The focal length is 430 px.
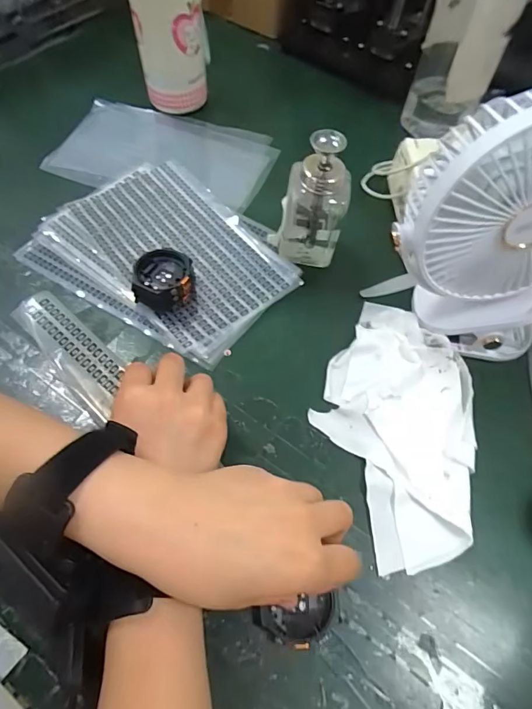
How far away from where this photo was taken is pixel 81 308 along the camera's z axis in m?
0.390

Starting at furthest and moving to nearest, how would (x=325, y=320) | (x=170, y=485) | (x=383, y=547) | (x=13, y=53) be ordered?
(x=13, y=53), (x=325, y=320), (x=383, y=547), (x=170, y=485)

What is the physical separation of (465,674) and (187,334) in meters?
0.309

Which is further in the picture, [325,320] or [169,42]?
[169,42]

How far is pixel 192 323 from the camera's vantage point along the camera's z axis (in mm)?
379

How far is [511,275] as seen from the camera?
339mm

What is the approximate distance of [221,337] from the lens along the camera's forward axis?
0.374 m

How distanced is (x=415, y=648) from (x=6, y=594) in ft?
0.868

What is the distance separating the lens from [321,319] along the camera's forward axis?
0.398 m

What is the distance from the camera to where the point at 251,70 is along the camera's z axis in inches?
26.08

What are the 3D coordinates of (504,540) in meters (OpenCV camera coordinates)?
(0.173, 0.135, 0.311)

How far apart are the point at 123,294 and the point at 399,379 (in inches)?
10.15

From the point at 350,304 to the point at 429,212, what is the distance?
0.132 meters

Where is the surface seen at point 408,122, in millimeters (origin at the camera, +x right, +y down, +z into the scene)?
(188, -308, 569)

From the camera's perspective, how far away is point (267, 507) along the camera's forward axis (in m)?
0.227

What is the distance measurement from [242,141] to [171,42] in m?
0.126

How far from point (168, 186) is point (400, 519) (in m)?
0.394

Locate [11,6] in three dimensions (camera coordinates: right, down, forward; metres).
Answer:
(-0.334, -0.458, 0.564)

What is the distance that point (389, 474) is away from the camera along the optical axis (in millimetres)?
326

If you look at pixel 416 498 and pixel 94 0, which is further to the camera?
pixel 94 0

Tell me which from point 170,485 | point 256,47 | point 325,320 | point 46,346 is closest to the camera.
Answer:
point 170,485

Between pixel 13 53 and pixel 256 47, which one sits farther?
pixel 256 47

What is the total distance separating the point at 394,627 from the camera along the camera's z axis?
28.1cm
